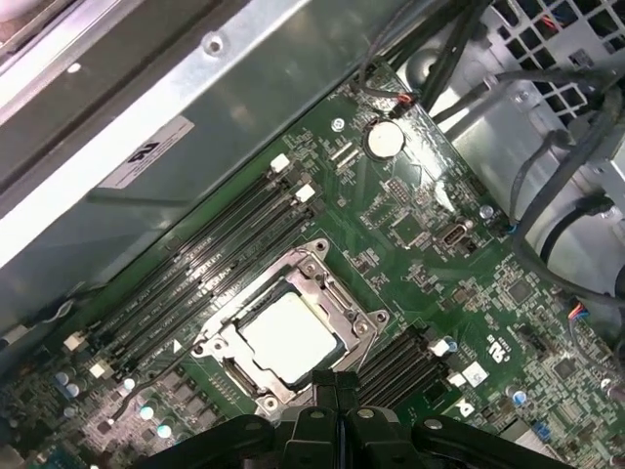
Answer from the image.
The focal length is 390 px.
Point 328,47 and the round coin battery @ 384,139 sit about 3 inches from each other.
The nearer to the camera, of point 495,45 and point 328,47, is point 328,47.
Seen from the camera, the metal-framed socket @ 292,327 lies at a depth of 9 inches.
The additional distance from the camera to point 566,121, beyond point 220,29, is 6 inches.
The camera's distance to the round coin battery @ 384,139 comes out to 9 inches.
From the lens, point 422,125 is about 9 inches away.
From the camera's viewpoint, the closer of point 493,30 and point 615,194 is point 615,194.
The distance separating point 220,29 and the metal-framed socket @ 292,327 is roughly 7 inches.
